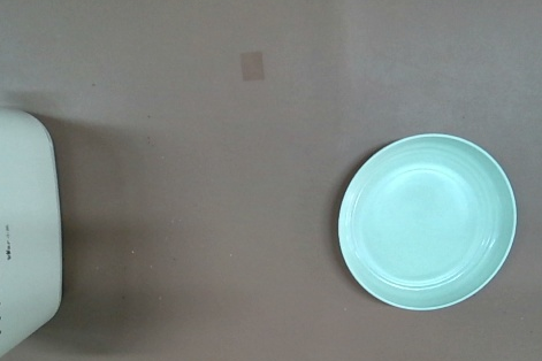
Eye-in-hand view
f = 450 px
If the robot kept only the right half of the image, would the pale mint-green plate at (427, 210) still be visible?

yes

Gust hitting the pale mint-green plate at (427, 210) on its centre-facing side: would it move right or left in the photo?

right

